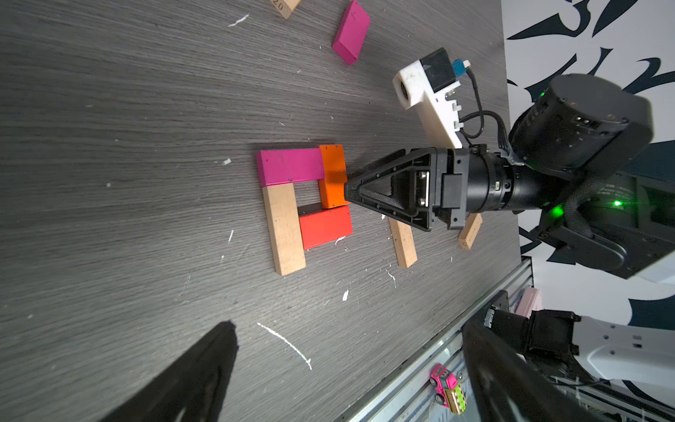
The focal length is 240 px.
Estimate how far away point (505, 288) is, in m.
0.541
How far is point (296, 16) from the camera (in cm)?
23.8
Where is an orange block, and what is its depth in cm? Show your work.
Location: (332, 175)
Opposite edges: (330, 145), (334, 207)
Apparent size = sqrt((334 - 330)^2 + (207 - 145)^2) = 62 px
Physical size: about 6.0 cm
Depth = focal length * physical size / apparent size = 240 * 6.0 / 62 = 23.2 cm
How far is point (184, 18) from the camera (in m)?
0.179
